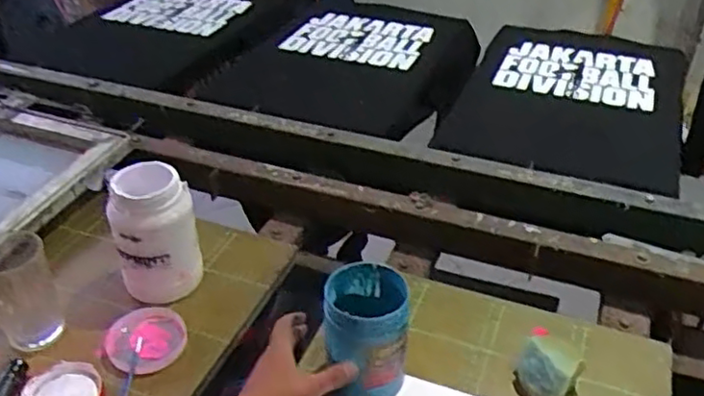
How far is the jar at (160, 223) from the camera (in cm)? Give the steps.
Edges: (137, 163), (174, 302)
True size ≈ 18.0 cm
Size in the image = √((174 − 137)² + (302 − 163)²) = 144 px
Focal length ≈ 670 px
Distance from the camera = focal length × true size ÷ size in the image = 670 × 18.0 ÷ 144 = 83.8 cm
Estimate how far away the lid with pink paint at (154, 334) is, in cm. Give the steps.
Edges: (103, 341), (187, 341)
True size ≈ 10.0 cm
Size in the image = 187 − 103 = 84 px
Distance from the camera = focal length × true size ÷ size in the image = 670 × 10.0 ÷ 84 = 79.8 cm
